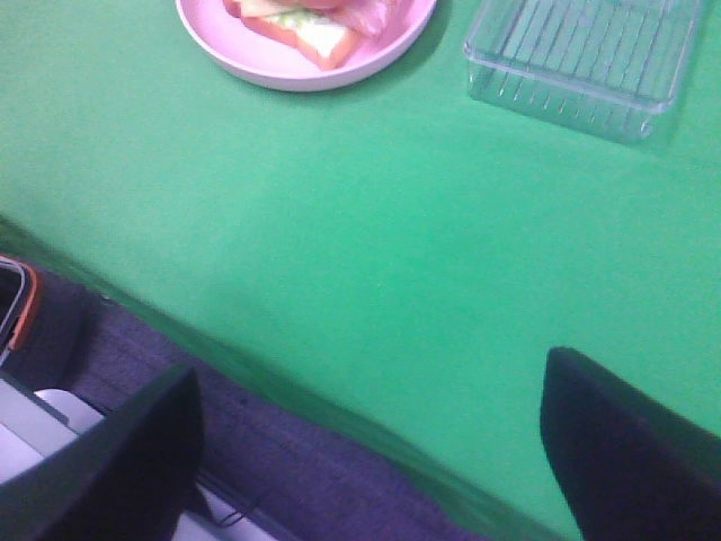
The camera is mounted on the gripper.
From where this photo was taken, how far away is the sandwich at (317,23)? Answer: approximately 41.3 cm
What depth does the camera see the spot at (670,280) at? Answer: approximately 34.0 cm
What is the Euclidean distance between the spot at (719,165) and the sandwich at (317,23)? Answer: approximately 29.0 cm
